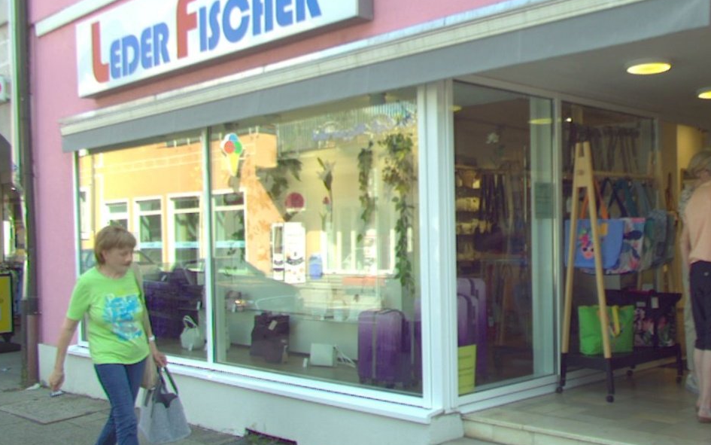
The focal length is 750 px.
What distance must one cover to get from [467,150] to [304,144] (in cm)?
280

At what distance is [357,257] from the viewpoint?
6455 mm

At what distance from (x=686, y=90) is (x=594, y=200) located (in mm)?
1365

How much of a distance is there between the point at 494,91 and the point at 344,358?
264cm

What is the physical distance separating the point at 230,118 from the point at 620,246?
3.08 meters

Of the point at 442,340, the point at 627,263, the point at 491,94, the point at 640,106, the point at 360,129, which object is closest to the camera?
the point at 442,340

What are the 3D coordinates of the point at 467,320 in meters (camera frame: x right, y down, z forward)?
(0.72, 0.61, 4.75)

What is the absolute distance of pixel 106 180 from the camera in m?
8.42

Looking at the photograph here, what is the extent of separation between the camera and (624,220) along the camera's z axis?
498 centimetres

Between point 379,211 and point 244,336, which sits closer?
point 379,211

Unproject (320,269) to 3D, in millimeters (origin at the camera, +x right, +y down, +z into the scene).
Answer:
(-303, 419, 6827)

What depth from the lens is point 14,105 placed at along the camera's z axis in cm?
891

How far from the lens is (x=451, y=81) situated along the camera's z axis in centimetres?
466

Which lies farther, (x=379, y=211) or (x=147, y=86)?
(x=147, y=86)

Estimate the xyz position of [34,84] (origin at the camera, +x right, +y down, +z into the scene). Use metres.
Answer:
(-3.55, -1.48, 8.87)

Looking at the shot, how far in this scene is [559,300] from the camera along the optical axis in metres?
5.78

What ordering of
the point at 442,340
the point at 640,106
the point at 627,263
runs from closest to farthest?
the point at 442,340
the point at 627,263
the point at 640,106

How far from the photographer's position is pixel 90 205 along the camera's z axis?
27.4 feet

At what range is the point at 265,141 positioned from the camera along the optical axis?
25.1 feet

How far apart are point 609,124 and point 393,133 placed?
2.39 metres

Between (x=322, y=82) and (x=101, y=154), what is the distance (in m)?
4.00

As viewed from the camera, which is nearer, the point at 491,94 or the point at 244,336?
the point at 491,94

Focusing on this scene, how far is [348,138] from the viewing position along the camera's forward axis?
6774 mm
